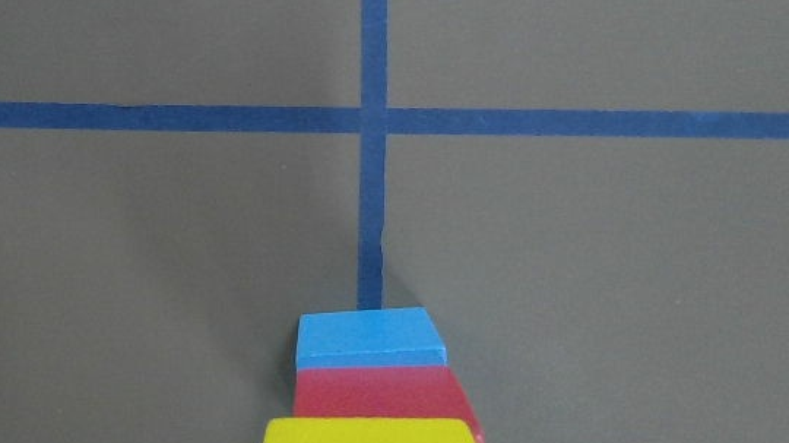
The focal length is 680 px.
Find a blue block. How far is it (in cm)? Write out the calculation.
Location: (377, 337)
Opposite edges: (299, 340), (439, 335)
Span in pixels = √((439 - 299)² + (340 - 335)²) = 140 px
Actual span ≈ 4.8 cm
Depth = focal length · actual span / span in pixels = 680 · 4.8 / 140 = 23.3 cm
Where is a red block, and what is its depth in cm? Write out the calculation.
Location: (401, 392)
Opposite edges: (297, 376), (472, 411)
Span in pixels = √((472 - 297)² + (411 - 376)²) = 178 px
Actual span ≈ 5.4 cm
Depth = focal length · actual span / span in pixels = 680 · 5.4 / 178 = 20.6 cm
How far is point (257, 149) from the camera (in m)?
0.26
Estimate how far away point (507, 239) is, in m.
0.26
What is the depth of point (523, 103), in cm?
25.5
